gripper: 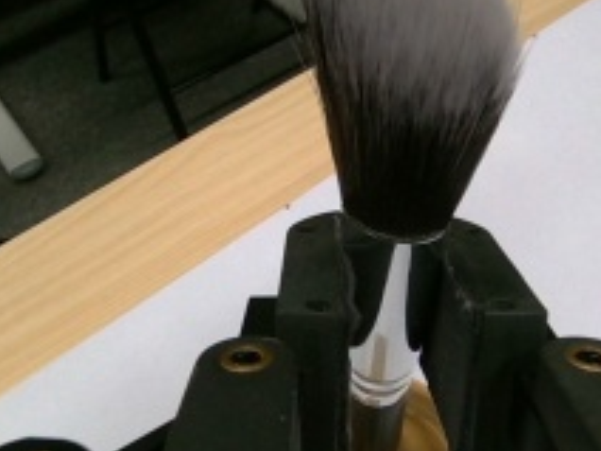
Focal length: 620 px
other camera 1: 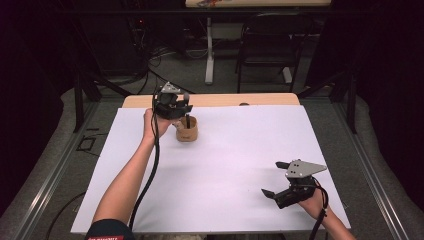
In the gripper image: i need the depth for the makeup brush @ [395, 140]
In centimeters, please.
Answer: About 8.0 centimetres.
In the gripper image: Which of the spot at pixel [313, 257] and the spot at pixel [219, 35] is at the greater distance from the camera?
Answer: The spot at pixel [219, 35], by depth.
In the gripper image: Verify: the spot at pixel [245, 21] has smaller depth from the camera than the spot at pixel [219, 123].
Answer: No
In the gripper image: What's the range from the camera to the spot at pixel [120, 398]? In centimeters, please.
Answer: Depth: 26.4 centimetres.
